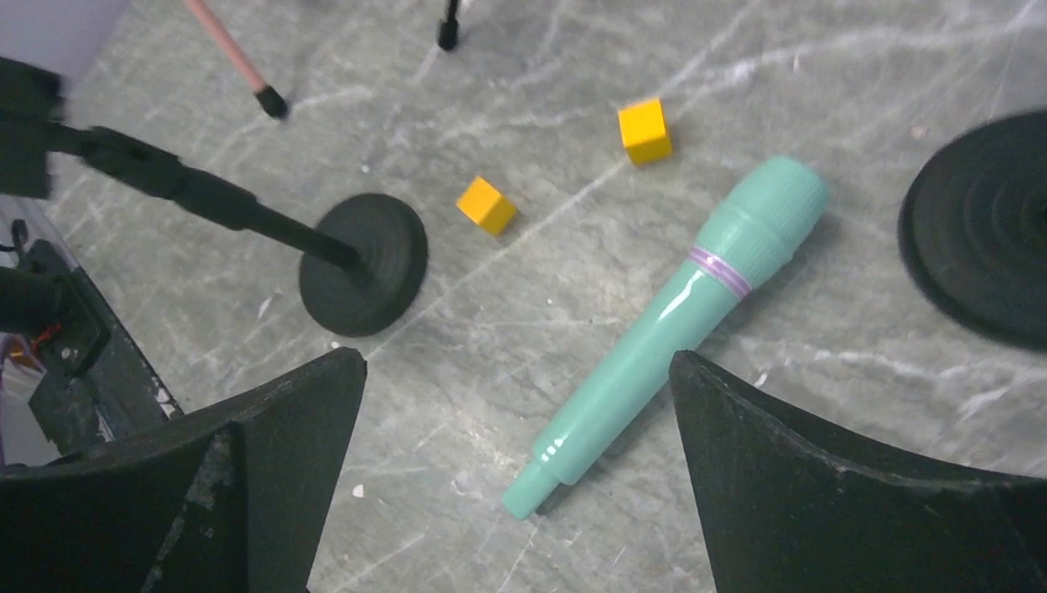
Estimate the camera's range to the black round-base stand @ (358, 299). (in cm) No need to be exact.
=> The camera is 38 cm from the black round-base stand @ (358, 299).
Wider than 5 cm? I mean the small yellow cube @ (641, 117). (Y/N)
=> N
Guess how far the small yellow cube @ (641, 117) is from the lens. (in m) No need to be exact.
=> Approximately 0.31 m.
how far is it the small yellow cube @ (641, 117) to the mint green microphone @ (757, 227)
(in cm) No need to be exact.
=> Just about 10 cm.
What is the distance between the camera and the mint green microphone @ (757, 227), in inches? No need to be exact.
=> Roughly 10 in from the viewpoint.
